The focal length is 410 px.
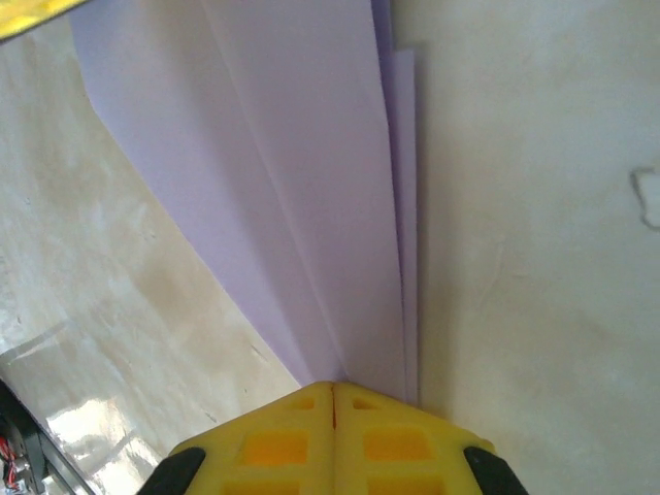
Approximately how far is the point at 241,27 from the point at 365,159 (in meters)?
0.037

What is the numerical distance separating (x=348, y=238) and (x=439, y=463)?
0.136 ft

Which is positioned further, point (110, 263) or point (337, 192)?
point (110, 263)

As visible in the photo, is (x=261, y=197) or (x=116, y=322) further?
(x=116, y=322)

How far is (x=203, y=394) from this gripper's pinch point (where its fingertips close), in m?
0.058

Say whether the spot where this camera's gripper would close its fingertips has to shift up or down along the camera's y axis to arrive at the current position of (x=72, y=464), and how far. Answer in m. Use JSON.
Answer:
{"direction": "down", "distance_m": 0.103}

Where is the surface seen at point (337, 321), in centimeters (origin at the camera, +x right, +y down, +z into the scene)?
(0.2, 1.5, 8.8)

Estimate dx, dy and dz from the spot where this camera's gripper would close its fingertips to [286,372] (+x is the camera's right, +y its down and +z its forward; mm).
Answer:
(-12, -4, 10)

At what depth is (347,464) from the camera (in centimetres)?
6.0

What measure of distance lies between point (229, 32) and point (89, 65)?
5.6cm

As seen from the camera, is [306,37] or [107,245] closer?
[306,37]

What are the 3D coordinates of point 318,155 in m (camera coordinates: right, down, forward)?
(-0.002, -0.019, 0.078)

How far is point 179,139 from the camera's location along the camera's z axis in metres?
0.101

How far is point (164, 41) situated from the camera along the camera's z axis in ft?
0.305

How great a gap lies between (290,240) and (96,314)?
0.409 feet

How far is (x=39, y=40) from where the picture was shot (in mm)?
139

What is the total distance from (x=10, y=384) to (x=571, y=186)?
40.1 cm

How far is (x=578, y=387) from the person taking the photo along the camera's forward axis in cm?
6.1

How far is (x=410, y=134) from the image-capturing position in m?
0.067

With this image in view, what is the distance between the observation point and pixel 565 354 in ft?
0.201

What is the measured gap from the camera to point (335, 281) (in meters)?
0.085

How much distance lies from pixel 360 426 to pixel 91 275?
0.140 m

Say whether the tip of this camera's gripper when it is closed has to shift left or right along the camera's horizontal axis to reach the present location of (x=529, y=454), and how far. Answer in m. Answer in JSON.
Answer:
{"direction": "right", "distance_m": 0.034}

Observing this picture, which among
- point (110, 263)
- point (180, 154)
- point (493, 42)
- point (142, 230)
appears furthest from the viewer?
point (110, 263)

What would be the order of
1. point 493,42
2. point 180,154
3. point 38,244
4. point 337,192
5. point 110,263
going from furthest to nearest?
point 38,244 → point 110,263 → point 180,154 → point 337,192 → point 493,42

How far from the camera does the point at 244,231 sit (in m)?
0.097

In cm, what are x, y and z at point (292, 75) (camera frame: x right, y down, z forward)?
(-0.7, -3.3, 7.6)
